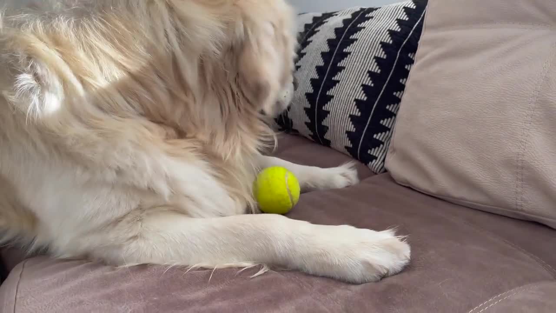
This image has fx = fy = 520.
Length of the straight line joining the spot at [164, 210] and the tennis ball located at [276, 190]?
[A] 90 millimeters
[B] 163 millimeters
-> B
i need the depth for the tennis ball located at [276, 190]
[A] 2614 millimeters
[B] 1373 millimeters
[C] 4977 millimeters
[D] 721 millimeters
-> D
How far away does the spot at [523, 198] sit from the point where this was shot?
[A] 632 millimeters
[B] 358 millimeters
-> A
